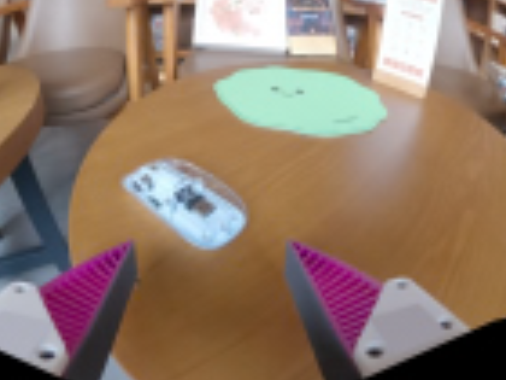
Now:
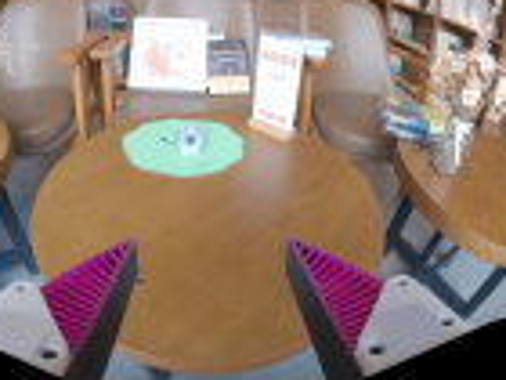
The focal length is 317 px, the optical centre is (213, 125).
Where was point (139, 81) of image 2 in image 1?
[205, 37]
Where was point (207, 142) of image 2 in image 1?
[336, 94]
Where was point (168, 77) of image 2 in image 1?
[240, 34]
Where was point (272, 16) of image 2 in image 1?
out of view
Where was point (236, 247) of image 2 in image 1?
[439, 241]
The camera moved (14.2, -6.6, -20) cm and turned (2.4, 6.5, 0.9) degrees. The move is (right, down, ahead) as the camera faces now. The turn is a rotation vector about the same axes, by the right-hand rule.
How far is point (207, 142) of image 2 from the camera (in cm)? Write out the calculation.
Match in image 1: (336, 94)
Lens distortion: too large to triangulate
Estimated depth ≈ 67.1 cm
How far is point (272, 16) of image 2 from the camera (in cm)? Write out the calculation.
Match in image 1: out of view, so can't triangulate
Estimated depth ≈ 235.6 cm
